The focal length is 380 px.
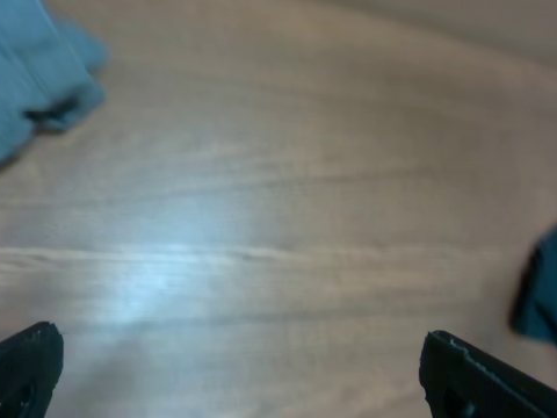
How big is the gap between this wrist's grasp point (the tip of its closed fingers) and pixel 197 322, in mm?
300

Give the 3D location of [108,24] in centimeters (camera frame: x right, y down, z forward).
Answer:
(-19.2, -20.8, 40.8)

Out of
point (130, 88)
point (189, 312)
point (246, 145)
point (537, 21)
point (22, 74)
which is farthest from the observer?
point (537, 21)

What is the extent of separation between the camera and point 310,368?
0.418m

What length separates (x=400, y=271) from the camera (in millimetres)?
510

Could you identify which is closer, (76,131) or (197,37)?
(76,131)

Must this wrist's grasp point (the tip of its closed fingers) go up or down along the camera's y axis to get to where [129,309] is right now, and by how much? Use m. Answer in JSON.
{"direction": "down", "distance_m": 0.062}

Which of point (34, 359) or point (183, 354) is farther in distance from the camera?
point (183, 354)

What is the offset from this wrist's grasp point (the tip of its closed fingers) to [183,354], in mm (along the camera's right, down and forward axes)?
(-83, 109, 267)

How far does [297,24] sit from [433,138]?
0.879 feet

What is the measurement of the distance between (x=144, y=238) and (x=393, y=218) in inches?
12.99

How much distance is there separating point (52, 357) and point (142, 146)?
334 millimetres

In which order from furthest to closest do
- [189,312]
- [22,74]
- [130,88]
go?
1. [130,88]
2. [189,312]
3. [22,74]

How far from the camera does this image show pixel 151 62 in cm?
42.1

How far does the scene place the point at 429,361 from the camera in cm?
9.5

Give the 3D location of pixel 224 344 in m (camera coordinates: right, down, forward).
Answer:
(-0.056, 0.138, 0.382)

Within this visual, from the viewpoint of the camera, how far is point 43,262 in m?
0.324

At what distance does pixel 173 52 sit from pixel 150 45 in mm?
27

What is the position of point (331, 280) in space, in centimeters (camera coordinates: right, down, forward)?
(6.2, 8.5, 45.8)

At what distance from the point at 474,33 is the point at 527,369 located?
1.850 ft

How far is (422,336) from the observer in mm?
499

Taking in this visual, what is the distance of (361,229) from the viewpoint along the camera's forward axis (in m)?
0.497

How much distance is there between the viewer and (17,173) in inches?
13.04

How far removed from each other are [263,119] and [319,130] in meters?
0.081

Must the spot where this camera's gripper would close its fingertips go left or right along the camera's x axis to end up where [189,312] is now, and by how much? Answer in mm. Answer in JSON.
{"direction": "left", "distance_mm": 80}

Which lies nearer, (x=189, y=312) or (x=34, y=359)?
(x=34, y=359)

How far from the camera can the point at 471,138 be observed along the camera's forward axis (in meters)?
0.645
